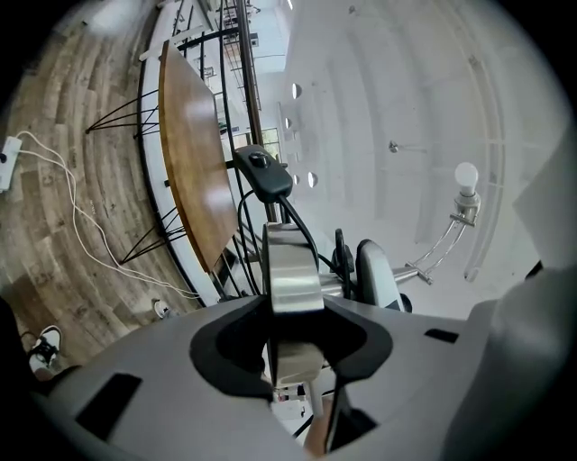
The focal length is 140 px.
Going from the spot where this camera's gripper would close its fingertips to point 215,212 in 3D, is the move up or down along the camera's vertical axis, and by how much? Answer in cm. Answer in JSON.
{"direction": "up", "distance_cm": 14.5}

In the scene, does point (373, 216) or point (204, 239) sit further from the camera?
point (373, 216)

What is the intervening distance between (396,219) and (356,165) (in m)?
1.933

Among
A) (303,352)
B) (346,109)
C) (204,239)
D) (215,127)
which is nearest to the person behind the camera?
(303,352)

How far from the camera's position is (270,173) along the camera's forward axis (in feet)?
0.357

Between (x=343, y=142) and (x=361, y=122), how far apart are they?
94.7 cm

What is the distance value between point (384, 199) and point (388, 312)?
375.1 centimetres

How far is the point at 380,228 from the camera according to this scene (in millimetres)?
3087

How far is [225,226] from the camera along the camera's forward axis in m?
0.765

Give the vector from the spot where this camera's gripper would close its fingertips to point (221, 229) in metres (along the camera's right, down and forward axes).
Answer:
(-0.374, -0.062, 0.582)

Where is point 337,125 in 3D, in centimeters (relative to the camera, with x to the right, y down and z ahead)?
(159.6, -346.6, 367.9)

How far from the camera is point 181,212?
0.400 meters

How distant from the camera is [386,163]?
2.575 m

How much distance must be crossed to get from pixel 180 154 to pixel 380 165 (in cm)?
377.4

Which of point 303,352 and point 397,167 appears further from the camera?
point 397,167

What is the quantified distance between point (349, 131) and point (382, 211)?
256.1 cm

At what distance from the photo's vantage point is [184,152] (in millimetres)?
412

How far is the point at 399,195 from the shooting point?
2.454 meters

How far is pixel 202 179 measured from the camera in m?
0.549

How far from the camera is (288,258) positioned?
10.1 centimetres

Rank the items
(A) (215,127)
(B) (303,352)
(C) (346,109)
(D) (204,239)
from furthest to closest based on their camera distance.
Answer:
(C) (346,109) → (A) (215,127) → (D) (204,239) → (B) (303,352)

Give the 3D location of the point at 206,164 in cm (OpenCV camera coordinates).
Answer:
(-42.0, -33.8, 58.8)

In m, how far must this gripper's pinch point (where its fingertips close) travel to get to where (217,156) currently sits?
0.934

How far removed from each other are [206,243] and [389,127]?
377.6 cm

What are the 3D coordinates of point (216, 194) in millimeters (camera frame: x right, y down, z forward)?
(-398, -204, 688)

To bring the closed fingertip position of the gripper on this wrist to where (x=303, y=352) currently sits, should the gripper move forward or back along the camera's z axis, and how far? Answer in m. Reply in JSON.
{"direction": "back", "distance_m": 0.028}

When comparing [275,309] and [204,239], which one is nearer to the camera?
[275,309]
